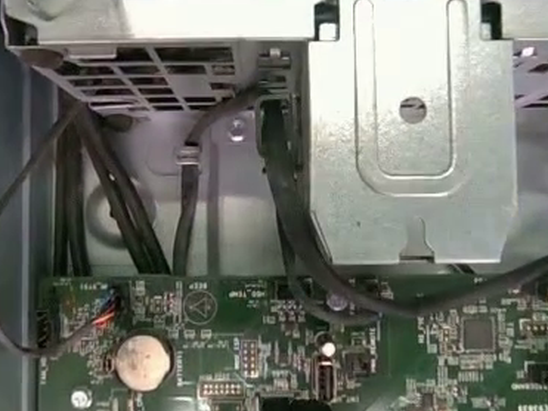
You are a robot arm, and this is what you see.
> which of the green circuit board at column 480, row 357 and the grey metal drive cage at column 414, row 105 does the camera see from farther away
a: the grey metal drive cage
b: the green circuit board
b
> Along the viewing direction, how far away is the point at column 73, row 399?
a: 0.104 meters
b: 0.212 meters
b
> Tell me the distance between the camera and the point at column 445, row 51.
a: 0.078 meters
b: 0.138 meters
b
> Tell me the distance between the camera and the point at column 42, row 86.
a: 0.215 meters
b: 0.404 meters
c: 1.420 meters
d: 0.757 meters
a
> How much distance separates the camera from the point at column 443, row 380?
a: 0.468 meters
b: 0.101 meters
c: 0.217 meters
c
